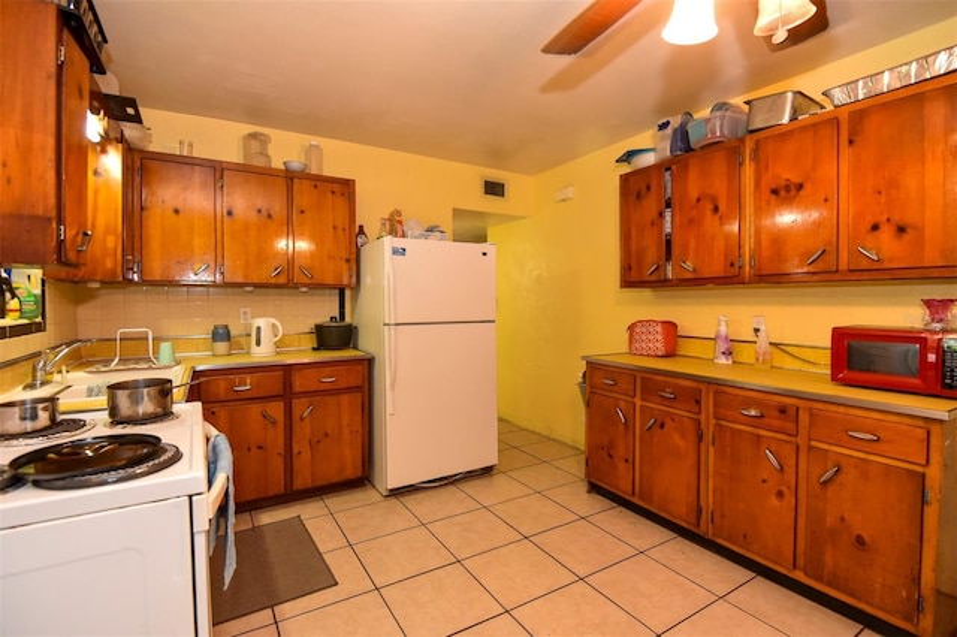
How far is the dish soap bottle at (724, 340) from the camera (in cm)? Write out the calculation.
Endpoints: (723, 315), (723, 364)
Real size: about 29.1 cm
Size in the image = 364 - 315 = 49 px
Focal length: about 460 px
Distance from the camera = focal length * real size / size in the image = 460 * 29.1 / 49 = 273.2 cm
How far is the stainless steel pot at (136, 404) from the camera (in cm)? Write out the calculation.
Endpoints: (106, 401), (173, 401)
Real size: about 22.4 cm
Size in the image = 173 - 106 = 67 px
Distance from the camera = focal length * real size / size in the image = 460 * 22.4 / 67 = 153.8 cm
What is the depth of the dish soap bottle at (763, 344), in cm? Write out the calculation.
Endpoints: (760, 316), (764, 366)
Real size: about 28.3 cm
Size in the image = sqrt((764 - 760)^2 + (366 - 316)^2) = 50 px
Distance from the camera = focal length * real size / size in the image = 460 * 28.3 / 50 = 260.4 cm
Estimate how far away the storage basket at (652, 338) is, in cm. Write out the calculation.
Endpoints: (627, 336), (678, 336)
Real size: about 33.3 cm
Size in the image = 678 - 627 = 51 px
Distance from the camera = focal length * real size / size in the image = 460 * 33.3 / 51 = 300.4 cm
